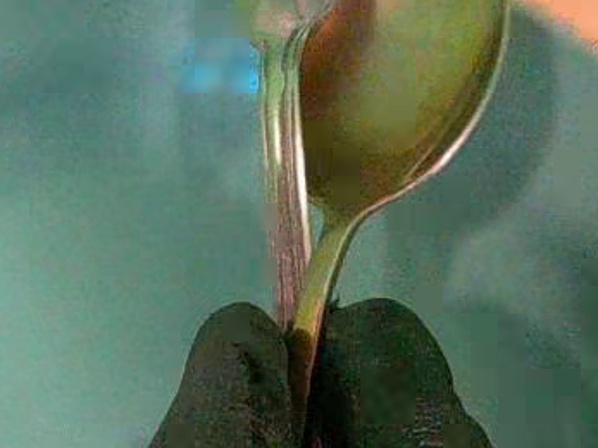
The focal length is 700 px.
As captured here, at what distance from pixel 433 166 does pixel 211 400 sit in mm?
52

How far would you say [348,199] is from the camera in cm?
10.6

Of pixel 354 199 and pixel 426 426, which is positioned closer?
pixel 426 426

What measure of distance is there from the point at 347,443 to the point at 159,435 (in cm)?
2.0

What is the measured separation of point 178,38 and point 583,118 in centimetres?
8.4

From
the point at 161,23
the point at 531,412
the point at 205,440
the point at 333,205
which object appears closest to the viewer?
the point at 205,440

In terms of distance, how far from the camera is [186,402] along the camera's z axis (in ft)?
0.241

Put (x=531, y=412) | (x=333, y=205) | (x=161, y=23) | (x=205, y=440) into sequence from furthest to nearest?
(x=161, y=23)
(x=531, y=412)
(x=333, y=205)
(x=205, y=440)

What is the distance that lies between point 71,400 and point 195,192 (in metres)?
0.050

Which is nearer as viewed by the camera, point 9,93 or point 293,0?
point 293,0

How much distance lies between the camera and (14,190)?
0.147 m

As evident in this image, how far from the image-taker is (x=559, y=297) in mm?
132

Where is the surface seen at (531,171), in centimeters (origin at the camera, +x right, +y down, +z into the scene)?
(4.5, -1.0, 14.0)

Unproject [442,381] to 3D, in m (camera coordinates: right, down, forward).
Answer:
(0.015, 0.017, 0.075)

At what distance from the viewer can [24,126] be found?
0.149 m

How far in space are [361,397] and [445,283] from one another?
0.231 ft

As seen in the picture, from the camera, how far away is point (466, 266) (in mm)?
139

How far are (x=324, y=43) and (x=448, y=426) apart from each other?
0.070 meters

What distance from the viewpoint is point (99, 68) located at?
151 millimetres

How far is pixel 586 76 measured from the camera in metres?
0.144

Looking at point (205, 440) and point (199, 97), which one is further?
point (199, 97)

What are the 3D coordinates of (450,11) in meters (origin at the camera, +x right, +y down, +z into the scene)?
(0.023, -0.033, 0.113)

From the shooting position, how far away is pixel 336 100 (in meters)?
0.114
